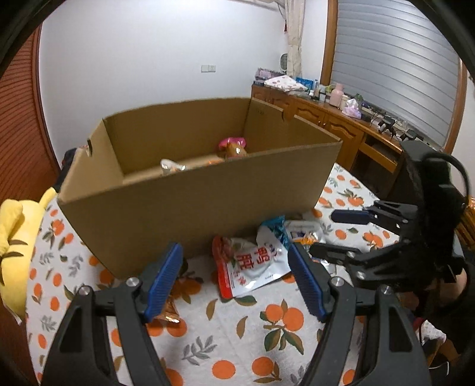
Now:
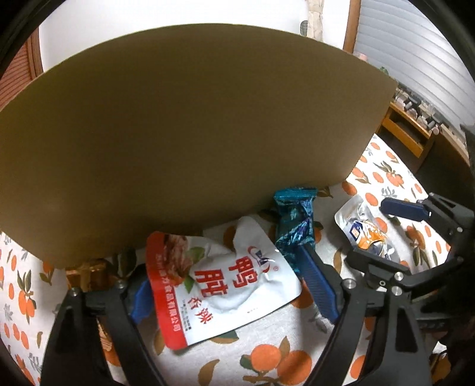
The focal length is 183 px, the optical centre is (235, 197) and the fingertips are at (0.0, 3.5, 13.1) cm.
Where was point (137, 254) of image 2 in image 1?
[188, 261]
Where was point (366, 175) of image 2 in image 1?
[330, 202]
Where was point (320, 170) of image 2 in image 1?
[294, 204]
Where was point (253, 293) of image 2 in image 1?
[268, 268]
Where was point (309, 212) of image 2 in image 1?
[281, 230]
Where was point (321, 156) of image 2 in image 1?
[294, 197]
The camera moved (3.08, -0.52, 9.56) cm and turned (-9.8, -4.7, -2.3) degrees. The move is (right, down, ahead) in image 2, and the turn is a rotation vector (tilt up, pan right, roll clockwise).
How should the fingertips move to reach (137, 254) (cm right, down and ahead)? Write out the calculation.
Match in image 1: (188, 261)
Lens distortion: too large to triangulate
Depth by eye ≈ 11.4 cm
Right of the camera ≈ -7.2 cm
Down from the camera ≈ 4.1 cm
Offset = (right, down, depth) - fingertips = (-7.2, 4.1, 11.4) - (0.0, 3.5, 13.1) = (-7.2, 0.6, -1.7) cm
Between the fingers? no
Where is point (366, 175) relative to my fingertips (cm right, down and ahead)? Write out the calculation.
Match in image 1: (330, 202)
Lens distortion: too large to triangulate
Depth by eye ≈ 18.6 cm
Right of the camera ≈ 16.5 cm
Down from the camera ≈ -2.8 cm
Offset = (right, down, depth) - fingertips = (16.5, -2.8, 18.6) - (0.0, 3.5, 13.1) = (16.5, -6.3, 5.5) cm
Between the fingers? no
